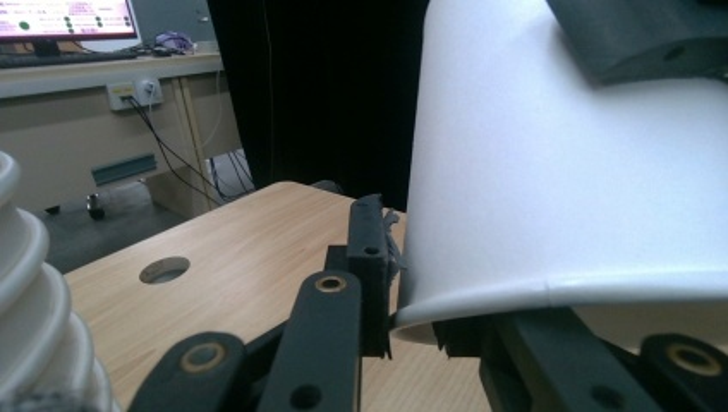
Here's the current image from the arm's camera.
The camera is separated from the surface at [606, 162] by 7cm.
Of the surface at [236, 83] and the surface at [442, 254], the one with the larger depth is the surface at [236, 83].
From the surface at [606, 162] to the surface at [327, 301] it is 6cm.
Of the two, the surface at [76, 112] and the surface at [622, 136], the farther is the surface at [76, 112].
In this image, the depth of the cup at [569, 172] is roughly 7cm.
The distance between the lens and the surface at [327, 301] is 7cm.
